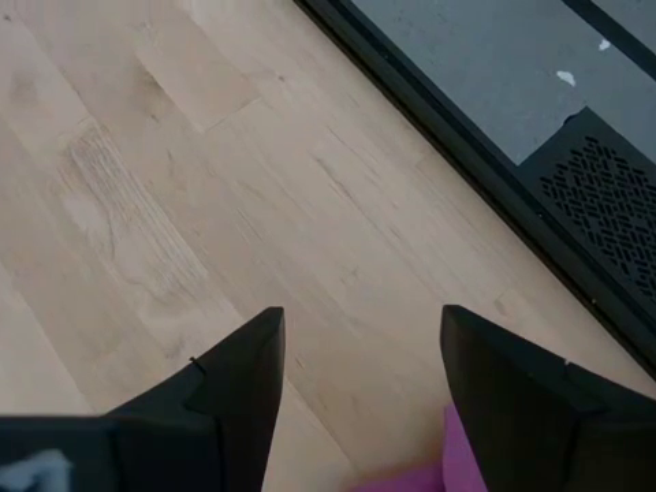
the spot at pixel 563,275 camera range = 25.7 cm
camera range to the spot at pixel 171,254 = 26.1 cm
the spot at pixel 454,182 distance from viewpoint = 27.6 cm
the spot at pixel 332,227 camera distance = 26.8 cm
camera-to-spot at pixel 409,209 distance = 27.1 cm
